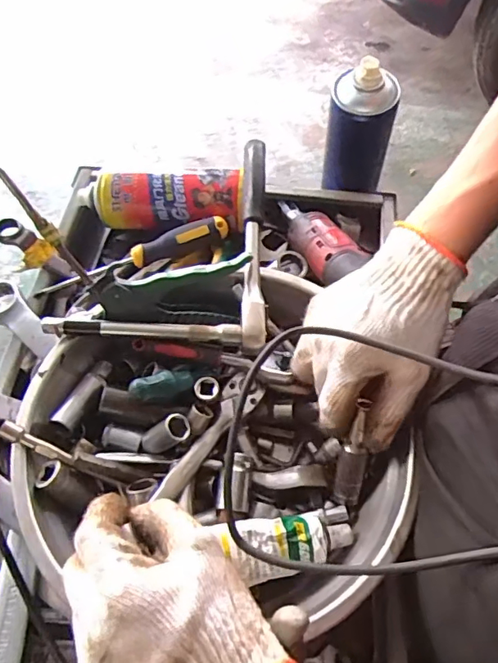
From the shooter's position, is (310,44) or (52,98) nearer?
(52,98)

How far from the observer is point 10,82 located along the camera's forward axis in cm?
138.9

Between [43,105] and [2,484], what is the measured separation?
1446mm

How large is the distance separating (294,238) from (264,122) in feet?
5.094

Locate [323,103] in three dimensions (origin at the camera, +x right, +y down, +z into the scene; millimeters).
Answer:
(301, -917, 2107)

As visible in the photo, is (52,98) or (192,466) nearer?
(192,466)

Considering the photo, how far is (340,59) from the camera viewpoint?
2304 mm

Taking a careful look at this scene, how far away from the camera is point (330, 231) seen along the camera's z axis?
50.4cm

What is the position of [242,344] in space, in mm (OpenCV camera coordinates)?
(-5, 10, 397)

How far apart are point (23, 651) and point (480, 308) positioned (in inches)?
14.91

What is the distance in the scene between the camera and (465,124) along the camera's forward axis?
195.2 centimetres

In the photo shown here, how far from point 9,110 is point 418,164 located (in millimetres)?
1319

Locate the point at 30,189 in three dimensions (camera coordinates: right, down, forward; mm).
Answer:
(-717, -467, 1721)

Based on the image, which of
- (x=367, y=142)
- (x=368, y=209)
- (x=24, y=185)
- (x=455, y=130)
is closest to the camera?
(x=367, y=142)

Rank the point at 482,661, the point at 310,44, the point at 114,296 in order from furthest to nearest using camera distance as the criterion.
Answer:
the point at 310,44 > the point at 114,296 > the point at 482,661

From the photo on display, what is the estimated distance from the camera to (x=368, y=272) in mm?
348

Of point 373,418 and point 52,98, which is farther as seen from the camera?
point 52,98

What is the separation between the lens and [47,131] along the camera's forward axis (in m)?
1.645

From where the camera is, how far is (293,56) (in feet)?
7.372

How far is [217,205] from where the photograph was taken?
51.5cm

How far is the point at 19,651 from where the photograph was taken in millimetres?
365

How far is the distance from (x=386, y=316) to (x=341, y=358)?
0.123 ft

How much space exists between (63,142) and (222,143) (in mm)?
535
